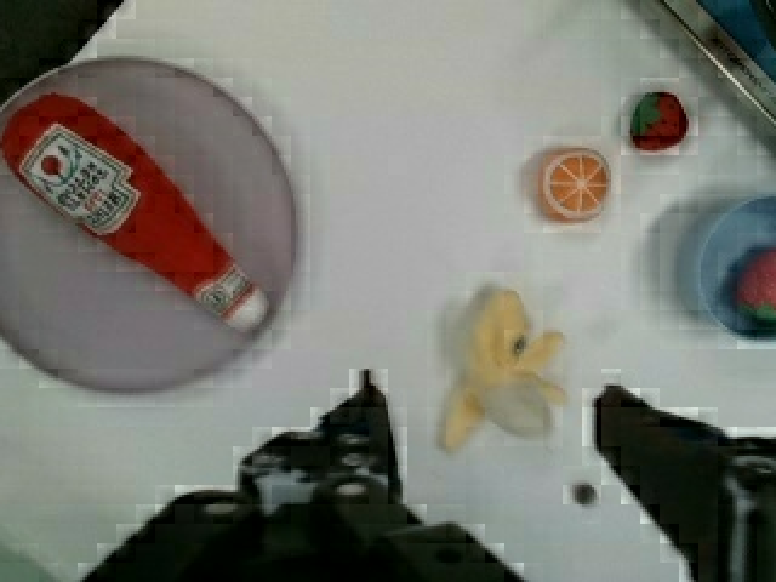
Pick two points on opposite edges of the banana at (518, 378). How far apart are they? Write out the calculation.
Real size ≈ 7.7 cm
Opposite edges: (457, 366), (559, 387)
Apparent size = √((559 − 457)² + (387 − 366)²) = 104 px
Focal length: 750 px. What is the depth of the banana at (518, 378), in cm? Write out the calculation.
Depth = focal length × real size / apparent size = 750 × 7.7 / 104 = 55.5 cm
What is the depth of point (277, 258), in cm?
54.1
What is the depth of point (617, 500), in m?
0.551
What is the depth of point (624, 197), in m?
0.556
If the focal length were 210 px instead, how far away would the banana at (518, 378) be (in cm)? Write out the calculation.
Depth = focal length × real size / apparent size = 210 × 7.7 / 104 = 15.5 cm
